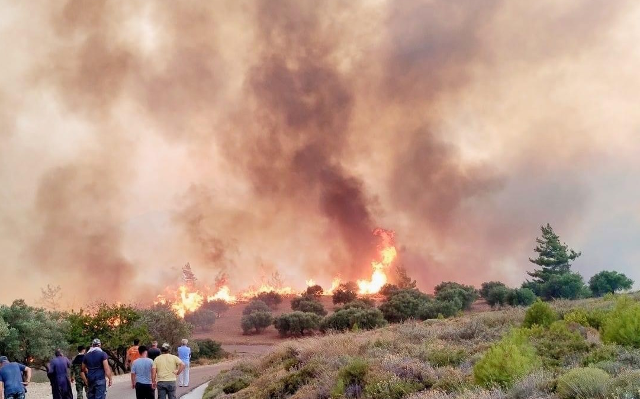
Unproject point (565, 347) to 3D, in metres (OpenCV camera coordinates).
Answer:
(6.82, 4.14, 15.67)

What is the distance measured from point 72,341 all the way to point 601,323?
137 feet

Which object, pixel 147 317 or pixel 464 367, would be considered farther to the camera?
pixel 147 317

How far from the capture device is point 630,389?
30.0 ft

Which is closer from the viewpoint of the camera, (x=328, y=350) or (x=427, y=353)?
(x=427, y=353)

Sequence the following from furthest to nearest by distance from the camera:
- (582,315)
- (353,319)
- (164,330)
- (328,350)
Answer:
(353,319) > (164,330) > (582,315) > (328,350)

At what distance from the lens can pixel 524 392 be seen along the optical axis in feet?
33.9

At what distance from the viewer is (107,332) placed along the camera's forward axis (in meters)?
46.4

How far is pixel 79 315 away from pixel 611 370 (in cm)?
4500

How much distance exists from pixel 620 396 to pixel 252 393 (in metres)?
11.8

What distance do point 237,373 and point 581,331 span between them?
13721mm

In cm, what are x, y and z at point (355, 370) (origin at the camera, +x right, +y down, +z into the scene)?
(92, 456, 1446)

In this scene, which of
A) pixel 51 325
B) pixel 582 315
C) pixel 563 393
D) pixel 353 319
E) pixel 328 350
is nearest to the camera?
pixel 563 393

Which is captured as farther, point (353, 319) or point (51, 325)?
point (353, 319)

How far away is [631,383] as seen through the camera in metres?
9.56

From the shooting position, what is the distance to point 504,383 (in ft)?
38.2

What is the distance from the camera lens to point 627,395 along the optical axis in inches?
339

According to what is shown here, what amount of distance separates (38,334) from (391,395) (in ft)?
131

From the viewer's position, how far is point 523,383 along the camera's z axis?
10561 mm

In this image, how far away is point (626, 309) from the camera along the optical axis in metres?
17.5

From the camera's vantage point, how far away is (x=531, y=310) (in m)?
23.0

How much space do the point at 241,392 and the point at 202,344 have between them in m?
46.9

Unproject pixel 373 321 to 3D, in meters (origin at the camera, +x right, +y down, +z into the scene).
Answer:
(6.56, 15.35, 68.59)
